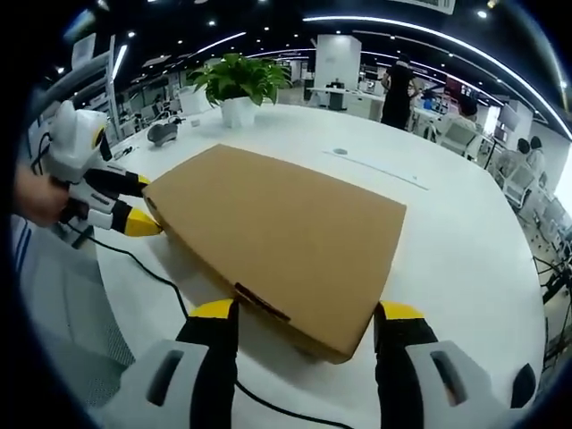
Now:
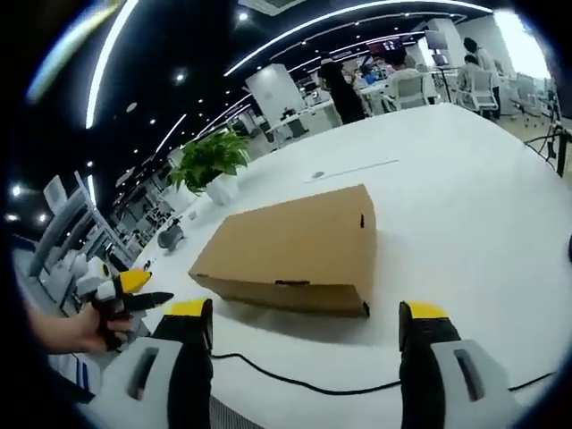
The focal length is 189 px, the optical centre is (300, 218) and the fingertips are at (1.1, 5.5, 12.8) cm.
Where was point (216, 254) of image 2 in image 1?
[183, 181]
